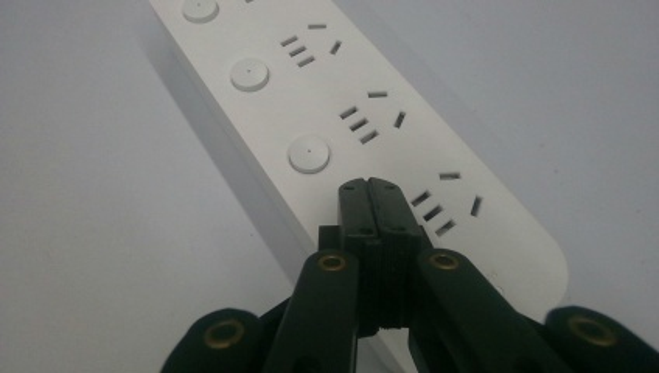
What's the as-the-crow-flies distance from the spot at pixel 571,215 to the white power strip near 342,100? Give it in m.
0.114m.
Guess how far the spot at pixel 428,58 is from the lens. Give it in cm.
18.0cm.
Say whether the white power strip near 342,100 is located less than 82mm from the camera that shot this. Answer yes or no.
No.
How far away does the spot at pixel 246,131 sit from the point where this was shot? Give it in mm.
124mm.
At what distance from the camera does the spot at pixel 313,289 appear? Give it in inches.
2.5in.
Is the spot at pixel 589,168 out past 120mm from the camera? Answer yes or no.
Yes.
